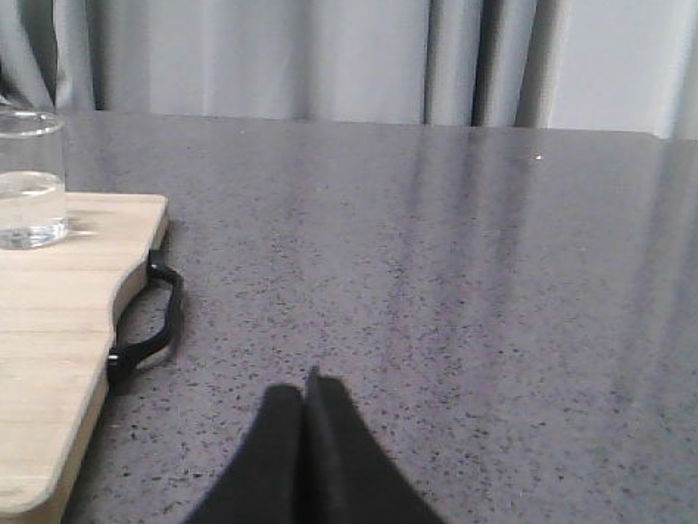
(1) How far is the spot at pixel (268, 102) located from the spot at pixel (284, 301)?
Options: 435 mm | 802 mm | 236 mm
Solution: 435 mm
(2) Of the two, the spot at pixel (111, 493) and the spot at pixel (268, 102), which one is farther back?
Options: the spot at pixel (111, 493) | the spot at pixel (268, 102)
Solution: the spot at pixel (268, 102)
(3) Quick one: the spot at pixel (317, 86) nearer the lens than the spot at pixel (505, 370)?
Options: No | Yes
Solution: No
(4) Could you estimate how far the spot at pixel (530, 117) is from the camera?
Options: 1604 mm | 3208 mm | 802 mm
Solution: 802 mm
(5) Depth to the spot at pixel (284, 301), please.
Options: 260 mm | 370 mm | 526 mm | 183 mm
Solution: 370 mm
